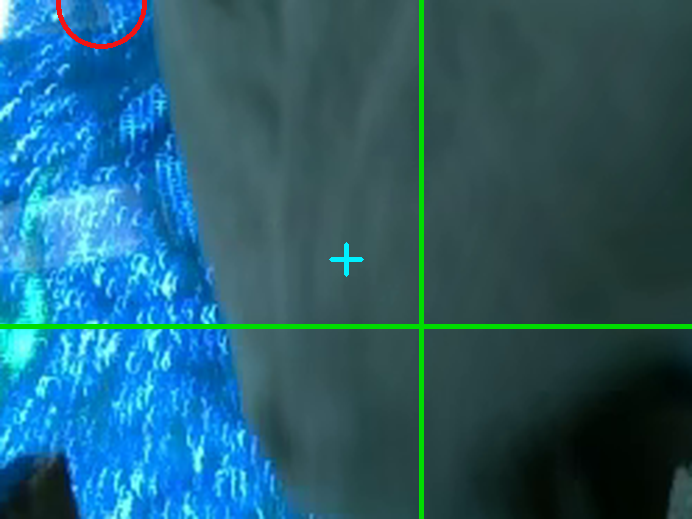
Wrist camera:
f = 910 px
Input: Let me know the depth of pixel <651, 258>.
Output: About 97mm.
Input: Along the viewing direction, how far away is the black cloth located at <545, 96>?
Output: I'd estimate 98mm.
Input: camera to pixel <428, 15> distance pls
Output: 105mm, roughly.
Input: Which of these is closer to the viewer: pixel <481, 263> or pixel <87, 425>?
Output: Pixel <481, 263> is nearer.
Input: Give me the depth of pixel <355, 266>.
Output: The depth is 111mm.
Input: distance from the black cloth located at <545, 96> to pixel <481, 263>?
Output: Approximately 20mm.
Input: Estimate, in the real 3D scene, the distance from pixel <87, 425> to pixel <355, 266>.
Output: Roughly 90mm.
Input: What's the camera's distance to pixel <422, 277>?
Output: Its depth is about 106mm.
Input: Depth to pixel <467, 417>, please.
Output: Maybe 106mm.
